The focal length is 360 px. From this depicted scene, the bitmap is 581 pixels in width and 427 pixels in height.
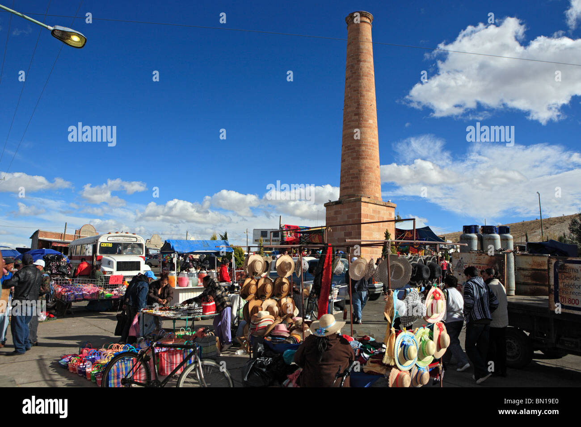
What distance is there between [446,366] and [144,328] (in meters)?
6.51

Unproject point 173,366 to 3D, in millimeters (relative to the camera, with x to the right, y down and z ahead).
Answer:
(-1951, 2538, 5941)

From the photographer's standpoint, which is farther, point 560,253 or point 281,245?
point 560,253

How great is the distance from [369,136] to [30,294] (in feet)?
43.3

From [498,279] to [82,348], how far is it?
27.6ft

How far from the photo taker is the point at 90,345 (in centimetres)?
784

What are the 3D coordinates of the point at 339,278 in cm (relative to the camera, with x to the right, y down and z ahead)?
(207, 274, 1514)

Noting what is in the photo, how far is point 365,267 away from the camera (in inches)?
280

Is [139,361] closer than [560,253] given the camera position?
Yes

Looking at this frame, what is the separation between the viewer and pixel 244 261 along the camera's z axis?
8305mm

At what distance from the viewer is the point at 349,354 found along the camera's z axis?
14.9ft

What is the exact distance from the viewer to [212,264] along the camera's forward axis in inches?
1111

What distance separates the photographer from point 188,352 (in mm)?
6168

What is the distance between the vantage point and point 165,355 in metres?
5.98

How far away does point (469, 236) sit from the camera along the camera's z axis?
28.6 ft

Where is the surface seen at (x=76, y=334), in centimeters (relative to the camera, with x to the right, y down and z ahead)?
(-571, 323, 952)

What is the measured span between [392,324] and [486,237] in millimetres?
5120

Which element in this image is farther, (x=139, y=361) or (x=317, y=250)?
(x=317, y=250)

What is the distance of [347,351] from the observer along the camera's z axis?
4.52m

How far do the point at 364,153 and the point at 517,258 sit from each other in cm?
858

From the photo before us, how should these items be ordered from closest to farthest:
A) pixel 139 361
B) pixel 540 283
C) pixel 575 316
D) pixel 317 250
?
pixel 139 361, pixel 575 316, pixel 540 283, pixel 317 250

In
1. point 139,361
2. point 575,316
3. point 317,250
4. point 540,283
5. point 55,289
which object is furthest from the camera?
point 317,250

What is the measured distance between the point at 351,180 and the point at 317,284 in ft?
27.7
